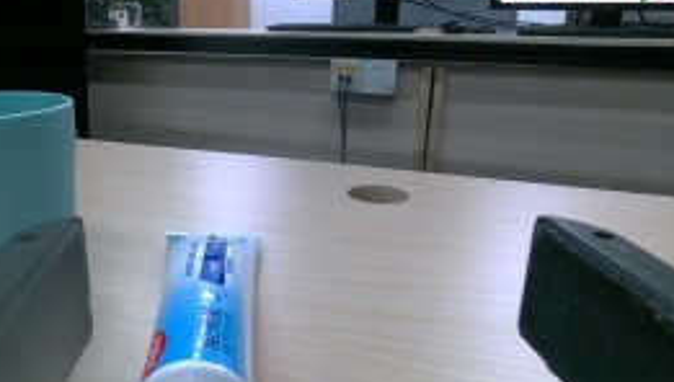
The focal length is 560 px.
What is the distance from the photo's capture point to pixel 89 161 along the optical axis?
52.9cm

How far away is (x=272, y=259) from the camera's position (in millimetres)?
330

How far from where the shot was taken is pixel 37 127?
0.679 ft

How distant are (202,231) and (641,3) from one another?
5.023ft

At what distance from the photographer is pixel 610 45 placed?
1.04 metres

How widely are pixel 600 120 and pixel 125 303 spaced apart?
1.36m

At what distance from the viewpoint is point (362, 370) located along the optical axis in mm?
230

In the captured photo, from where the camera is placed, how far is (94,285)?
11.16 inches

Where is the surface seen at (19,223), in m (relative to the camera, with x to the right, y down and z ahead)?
(-0.128, 0.013, 0.210)

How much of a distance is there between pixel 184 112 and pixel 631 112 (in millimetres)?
1127

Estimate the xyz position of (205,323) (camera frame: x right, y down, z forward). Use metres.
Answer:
(-0.046, 0.046, 0.189)

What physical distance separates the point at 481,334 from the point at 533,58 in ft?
2.94

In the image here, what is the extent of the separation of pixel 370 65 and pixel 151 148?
3.113 ft

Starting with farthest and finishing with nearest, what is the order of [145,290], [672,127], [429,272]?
1. [672,127]
2. [429,272]
3. [145,290]

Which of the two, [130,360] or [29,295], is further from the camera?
[130,360]

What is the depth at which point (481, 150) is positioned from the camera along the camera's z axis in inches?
58.66

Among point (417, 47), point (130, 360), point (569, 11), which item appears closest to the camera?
point (130, 360)

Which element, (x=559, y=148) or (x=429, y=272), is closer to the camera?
(x=429, y=272)

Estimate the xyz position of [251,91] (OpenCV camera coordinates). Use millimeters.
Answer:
(-237, -273, 1540)

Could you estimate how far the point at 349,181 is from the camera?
0.49 metres

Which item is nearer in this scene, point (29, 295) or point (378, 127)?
point (29, 295)

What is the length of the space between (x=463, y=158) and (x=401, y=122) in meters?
0.18

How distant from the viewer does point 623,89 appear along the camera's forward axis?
137.8cm
